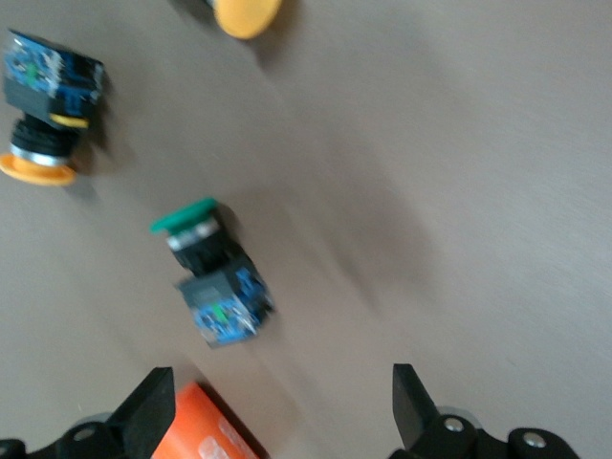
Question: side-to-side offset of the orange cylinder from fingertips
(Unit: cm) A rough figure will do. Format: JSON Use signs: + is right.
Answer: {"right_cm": -6}

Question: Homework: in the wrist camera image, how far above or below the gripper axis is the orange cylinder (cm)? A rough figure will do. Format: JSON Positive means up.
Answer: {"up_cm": -7}

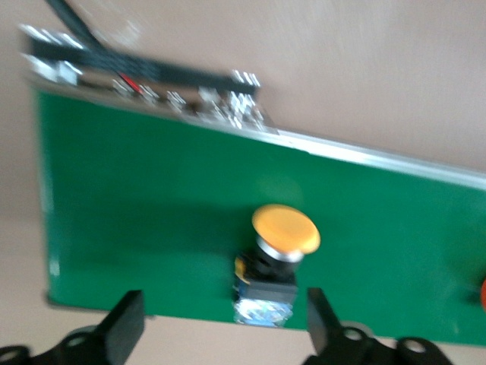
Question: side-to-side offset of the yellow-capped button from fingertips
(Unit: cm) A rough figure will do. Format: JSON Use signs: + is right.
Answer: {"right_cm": 3}

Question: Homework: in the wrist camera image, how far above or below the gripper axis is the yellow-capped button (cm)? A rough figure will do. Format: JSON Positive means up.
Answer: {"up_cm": 3}

